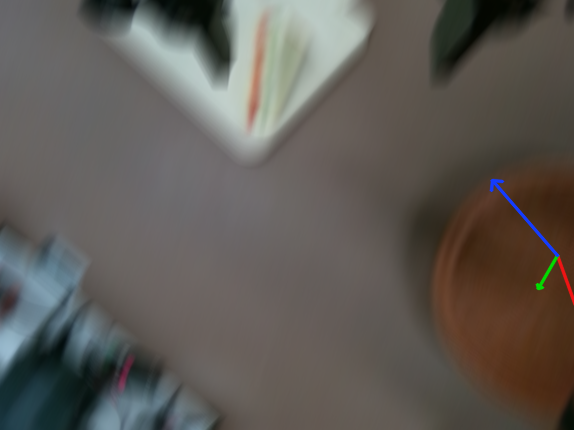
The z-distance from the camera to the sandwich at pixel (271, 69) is 17.9 inches.
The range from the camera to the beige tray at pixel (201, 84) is 20.6 inches.
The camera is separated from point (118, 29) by 21.3 inches.
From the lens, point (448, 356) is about 18.1 inches away.
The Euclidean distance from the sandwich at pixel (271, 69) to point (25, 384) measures 20.6 inches.
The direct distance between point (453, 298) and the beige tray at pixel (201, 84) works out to 18.2 inches.
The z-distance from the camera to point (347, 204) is 19.3 inches.
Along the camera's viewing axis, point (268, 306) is 19.4 inches out.
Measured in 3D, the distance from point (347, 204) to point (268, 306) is 7.2 inches.
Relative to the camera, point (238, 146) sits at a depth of 20.0 inches.
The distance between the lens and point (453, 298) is 17.3 inches.
